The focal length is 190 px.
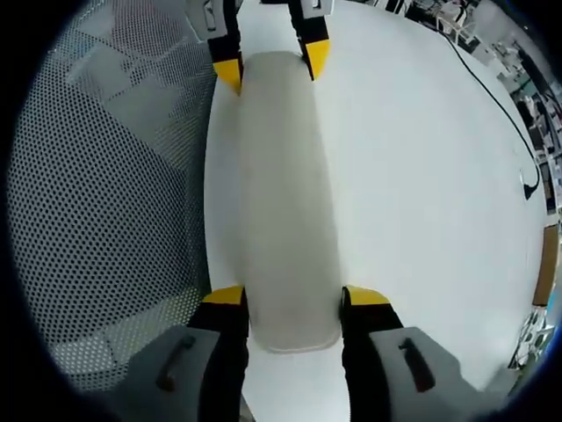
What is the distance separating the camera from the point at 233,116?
0.480 feet

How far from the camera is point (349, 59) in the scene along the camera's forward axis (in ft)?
0.538

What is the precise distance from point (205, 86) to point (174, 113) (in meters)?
0.053

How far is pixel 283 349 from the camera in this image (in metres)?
0.088

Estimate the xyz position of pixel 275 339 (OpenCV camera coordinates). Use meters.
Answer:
(-0.008, 0.078, 0.089)

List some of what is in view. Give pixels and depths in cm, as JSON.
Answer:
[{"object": "case", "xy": [285, 194], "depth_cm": 10.1}]

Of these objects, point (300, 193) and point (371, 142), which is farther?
point (371, 142)

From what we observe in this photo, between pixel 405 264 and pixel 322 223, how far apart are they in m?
0.088

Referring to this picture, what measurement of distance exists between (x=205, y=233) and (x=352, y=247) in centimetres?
10.9

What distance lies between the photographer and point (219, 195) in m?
0.134

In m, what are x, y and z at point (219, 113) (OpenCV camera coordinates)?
(-0.064, -0.085, 0.147)

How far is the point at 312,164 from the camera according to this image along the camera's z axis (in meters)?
0.105

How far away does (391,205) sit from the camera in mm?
133

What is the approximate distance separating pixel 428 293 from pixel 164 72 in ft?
1.071

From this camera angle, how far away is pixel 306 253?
0.096m

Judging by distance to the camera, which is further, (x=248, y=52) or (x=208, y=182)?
(x=248, y=52)

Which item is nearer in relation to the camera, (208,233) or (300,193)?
(300,193)

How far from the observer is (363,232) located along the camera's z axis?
12.9 centimetres
